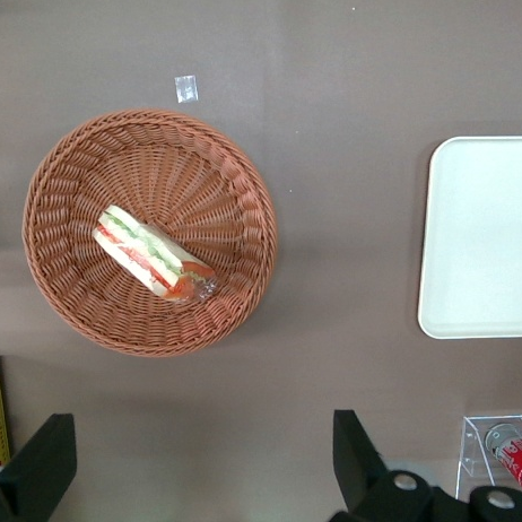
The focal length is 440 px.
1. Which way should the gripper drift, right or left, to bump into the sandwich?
left
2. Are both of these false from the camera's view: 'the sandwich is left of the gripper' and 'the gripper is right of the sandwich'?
no
